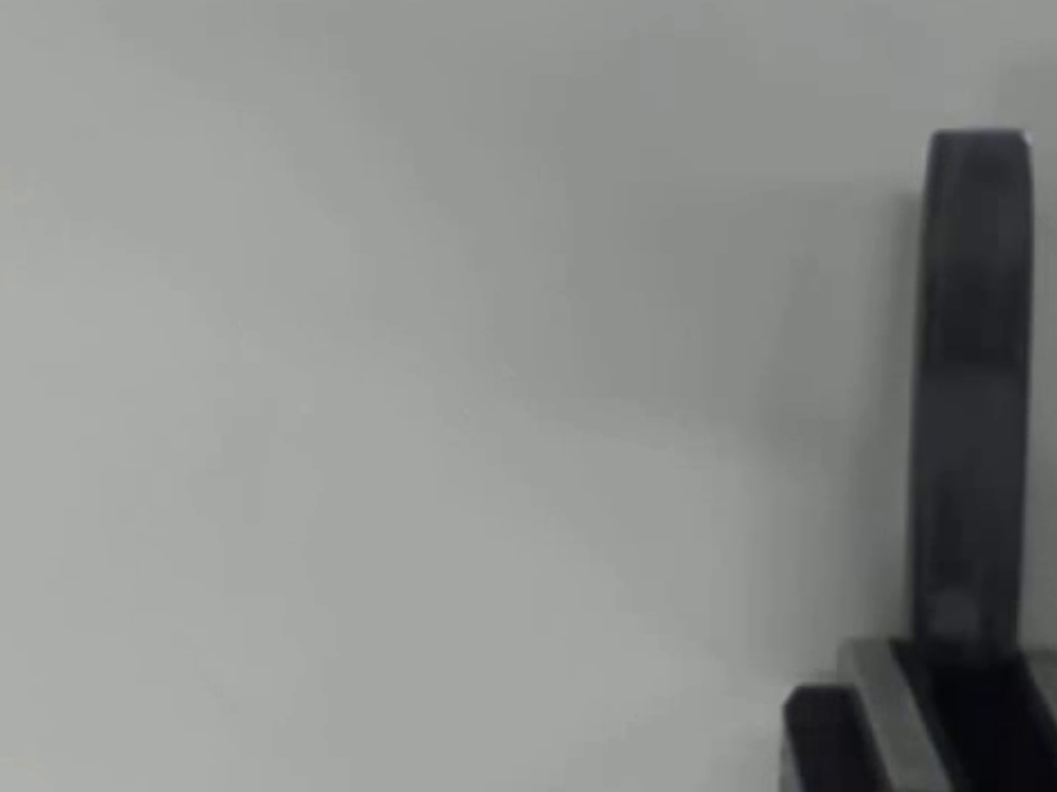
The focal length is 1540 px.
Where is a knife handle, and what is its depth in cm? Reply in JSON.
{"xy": [974, 383], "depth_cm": 15.7}
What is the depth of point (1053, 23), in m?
0.157
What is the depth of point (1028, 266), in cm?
15.4
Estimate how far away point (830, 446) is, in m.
0.168
